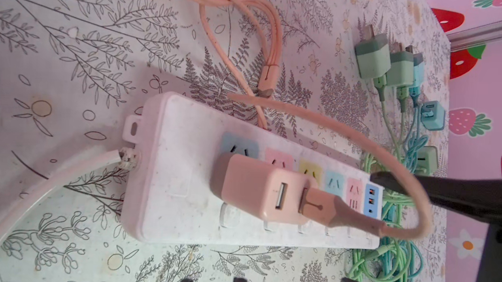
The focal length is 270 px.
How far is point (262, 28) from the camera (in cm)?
24.0
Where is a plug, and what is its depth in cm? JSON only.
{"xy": [263, 189], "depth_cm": 12.9}
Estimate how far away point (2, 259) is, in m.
0.125
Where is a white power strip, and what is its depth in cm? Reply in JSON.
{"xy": [182, 133], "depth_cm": 15.1}
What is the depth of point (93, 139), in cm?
15.1
